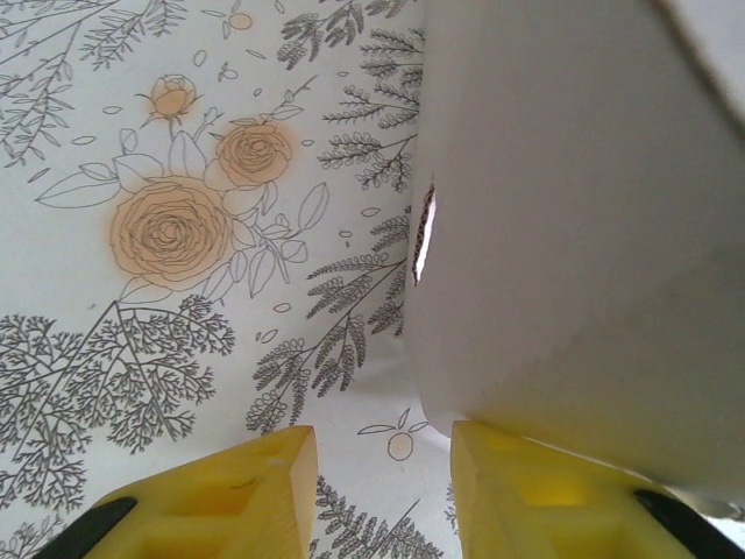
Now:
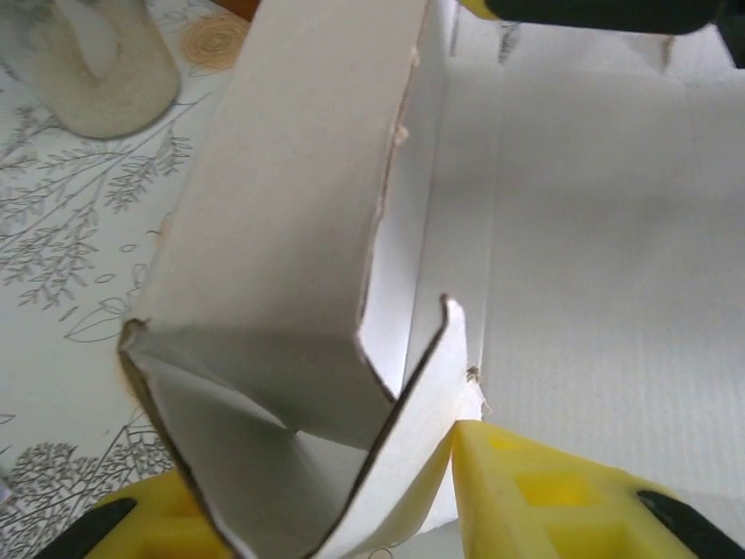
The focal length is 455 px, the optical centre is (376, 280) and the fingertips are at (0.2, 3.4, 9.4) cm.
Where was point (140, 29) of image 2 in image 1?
out of view
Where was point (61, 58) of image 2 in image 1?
out of view
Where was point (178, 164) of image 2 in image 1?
[170, 26]
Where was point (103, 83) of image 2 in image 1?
out of view
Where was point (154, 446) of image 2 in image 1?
[150, 324]
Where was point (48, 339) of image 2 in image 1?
[15, 201]
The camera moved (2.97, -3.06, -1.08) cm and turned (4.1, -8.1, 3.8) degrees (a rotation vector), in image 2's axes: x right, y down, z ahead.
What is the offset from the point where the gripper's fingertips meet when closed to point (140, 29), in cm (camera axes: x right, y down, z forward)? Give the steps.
Match in image 1: out of view, so can't triangulate
Depth ≈ 19.1 cm
Right of the camera ≈ -10.1 cm
Down from the camera ≈ -10.7 cm
From the fingertips = (right, down, depth) − fingertips = (-10.1, -10.7, 19.1) − (0.2, 3.4, 9.4) = (-10.3, -14.1, 9.7) cm
Would the fingertips close on that exact spot? no
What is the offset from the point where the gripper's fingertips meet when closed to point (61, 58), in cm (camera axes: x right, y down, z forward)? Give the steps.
Match in image 1: out of view, so can't triangulate
Depth ≈ 17.6 cm
Right of the camera ≈ -12.4 cm
Down from the camera ≈ -8.7 cm
From the fingertips = (right, down, depth) − fingertips = (-12.4, -8.7, 17.6) − (0.2, 3.4, 9.4) = (-12.6, -12.1, 8.2) cm
Would the fingertips close on that exact spot? no
